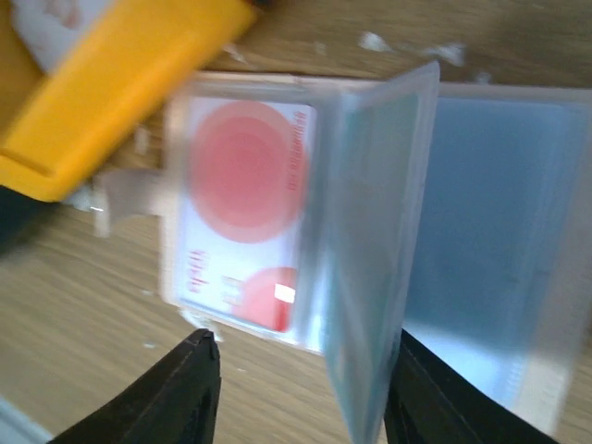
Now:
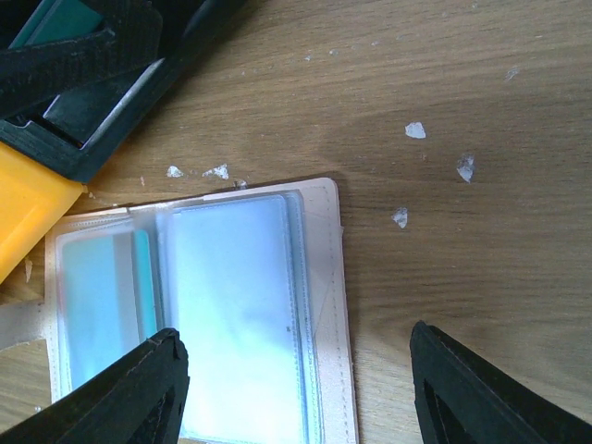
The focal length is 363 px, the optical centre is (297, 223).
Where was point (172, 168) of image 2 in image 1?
[371, 37]
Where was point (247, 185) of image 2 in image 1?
[492, 80]
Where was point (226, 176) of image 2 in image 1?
[459, 61]
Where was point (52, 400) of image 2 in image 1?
[164, 288]
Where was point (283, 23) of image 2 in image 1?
out of view
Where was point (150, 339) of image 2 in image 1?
on the gripper
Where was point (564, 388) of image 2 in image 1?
out of view
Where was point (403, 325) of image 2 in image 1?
out of view
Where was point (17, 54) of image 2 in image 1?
moved
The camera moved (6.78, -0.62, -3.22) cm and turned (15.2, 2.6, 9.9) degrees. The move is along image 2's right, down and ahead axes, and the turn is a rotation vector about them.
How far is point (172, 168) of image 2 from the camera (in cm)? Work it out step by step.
Match in image 1: (371, 37)
Lens distortion: small
Corrected for the turn = (371, 37) rotated by (-15.2, -2.6, -9.9) degrees = (326, 139)
Parallax in x = 326 - 172 = 154 px
Pixels from centre = 326 - 297 = 29 px
Depth = (focal length * move right - pixels from centre * move ahead) / parallax = (363 * 6.78 - 29 * (-3.22)) / 154 = (2461.14 - (-93.38)) / 154 = 2554.52 / 154 = 16.6 cm
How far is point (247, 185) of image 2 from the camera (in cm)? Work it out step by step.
Match in image 1: (492, 80)
Lens distortion: small
Corrected for the turn = (492, 80) rotated by (-15.2, -2.6, -9.9) degrees = (441, 158)
Parallax in x = 441 - 247 = 194 px
Pixels from centre = 441 - 297 = 144 px
Depth = (focal length * move right - pixels from centre * move ahead) / parallax = (363 * 6.78 - 144 * (-3.22)) / 194 = (2461.14 - (-463.68)) / 194 = 2924.82 / 194 = 15.1 cm
